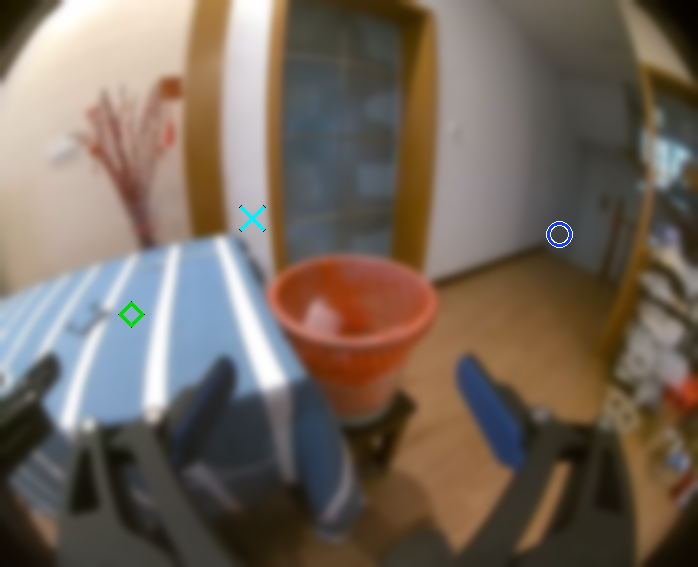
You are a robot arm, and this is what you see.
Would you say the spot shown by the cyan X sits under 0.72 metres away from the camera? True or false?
false
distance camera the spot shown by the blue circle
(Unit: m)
3.390
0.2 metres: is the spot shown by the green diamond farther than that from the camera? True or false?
true
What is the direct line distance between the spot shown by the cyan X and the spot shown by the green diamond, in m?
0.862
